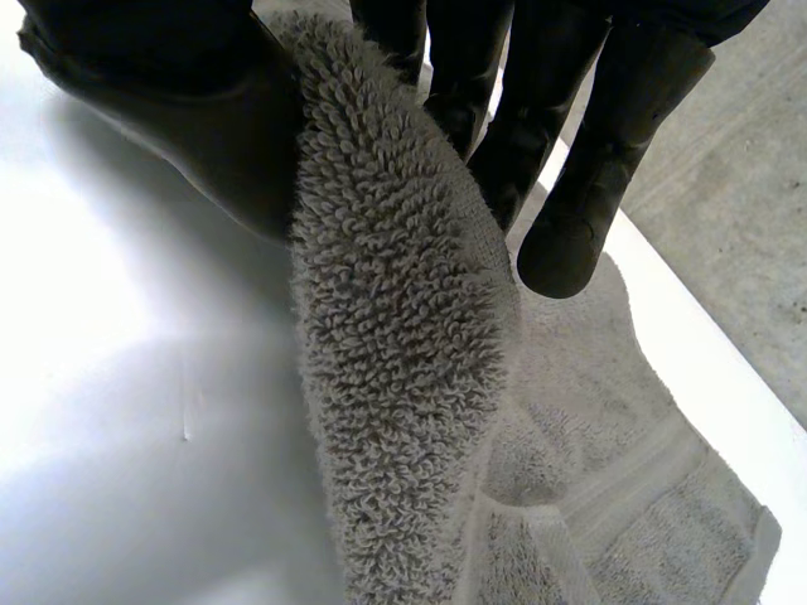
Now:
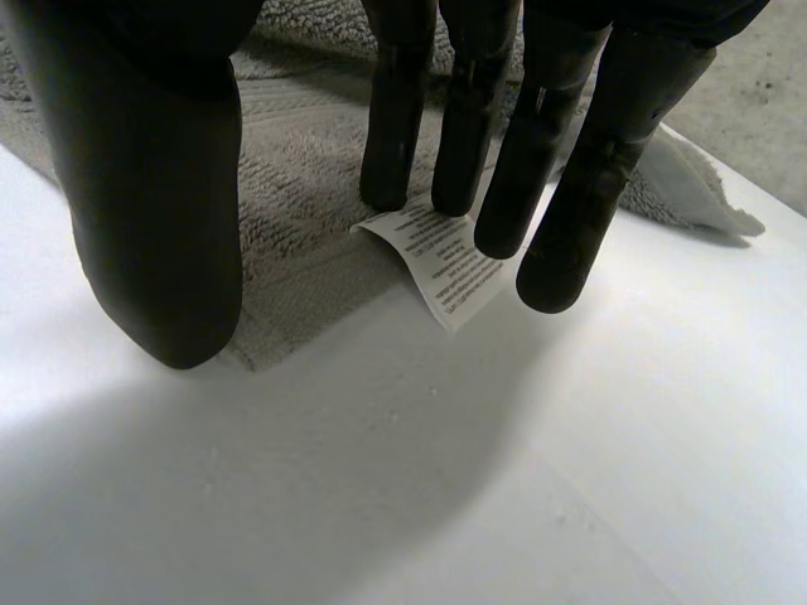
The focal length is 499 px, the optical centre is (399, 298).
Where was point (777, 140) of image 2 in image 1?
[800, 359]
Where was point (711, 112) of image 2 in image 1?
[748, 313]
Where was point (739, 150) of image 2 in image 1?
[764, 355]
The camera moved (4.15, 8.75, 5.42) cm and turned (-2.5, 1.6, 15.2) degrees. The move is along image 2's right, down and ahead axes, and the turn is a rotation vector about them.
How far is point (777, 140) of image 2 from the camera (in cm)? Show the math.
Match in image 1: (800, 359)
Lens distortion: small
Without the rotation = (800, 359) rotated by (2.5, -1.6, -15.2) degrees = (777, 233)
Parallax in y = 233 - 140 = 93 px
Pixels from centre = 233 - 298 = -65 px
Depth = (focal length × move down - pixels from centre × move ahead) / parallax = (499 × 8.75 - (-65) × 5.42) / 93 = (4366.25 - (-352.3)) / 93 = 4718.55 / 93 = 50.7 cm
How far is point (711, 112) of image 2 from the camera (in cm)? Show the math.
Match in image 1: (748, 313)
Lens distortion: small
Without the rotation = (748, 313) rotated by (2.5, -1.6, -15.2) degrees = (718, 203)
Parallax in y = 203 - 112 = 91 px
Pixels from centre = 203 - 298 = -95 px
Depth = (focal length × move down - pixels from centre × move ahead) / parallax = (499 × 8.75 - (-95) × 5.42) / 91 = (4366.25 - (-514.9)) / 91 = 4881.15 / 91 = 53.6 cm
